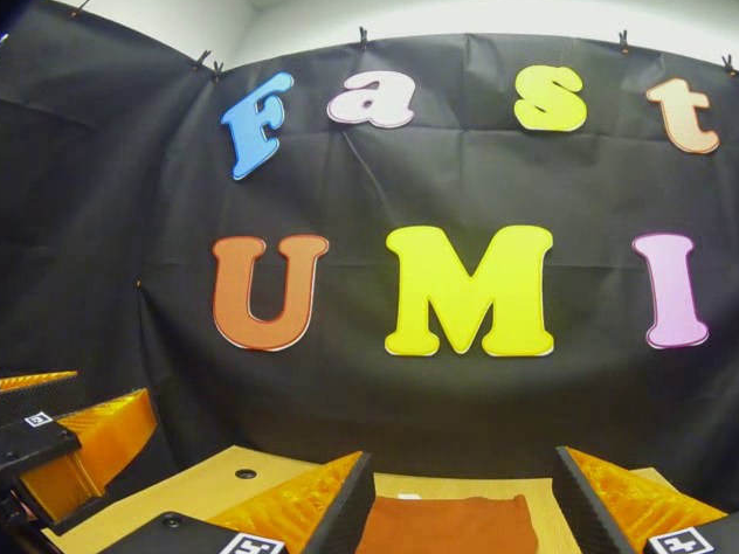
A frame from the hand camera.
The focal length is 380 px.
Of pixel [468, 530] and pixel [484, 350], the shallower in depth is pixel [468, 530].
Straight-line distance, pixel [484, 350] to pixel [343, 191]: 20.5 inches.
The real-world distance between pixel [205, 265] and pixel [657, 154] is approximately 47.6 inches.
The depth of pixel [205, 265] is 36.4 inches.
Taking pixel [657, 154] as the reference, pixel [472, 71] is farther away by 5.3 inches.
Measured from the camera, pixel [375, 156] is 34.0 inches away.
